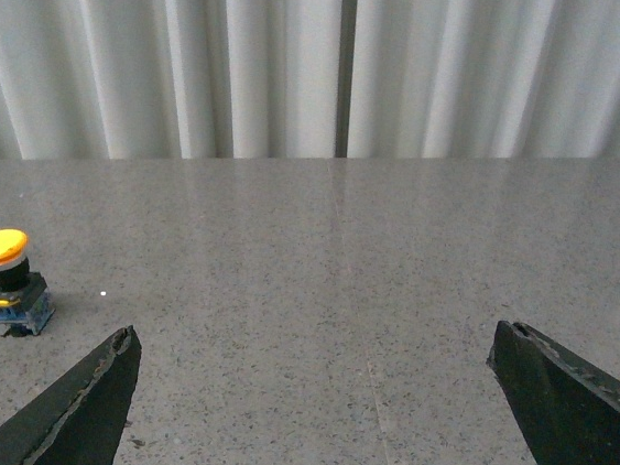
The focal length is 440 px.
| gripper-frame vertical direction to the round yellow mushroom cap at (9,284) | Down |
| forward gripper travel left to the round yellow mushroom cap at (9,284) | 18.6 centimetres |
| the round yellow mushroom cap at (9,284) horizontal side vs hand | Left |
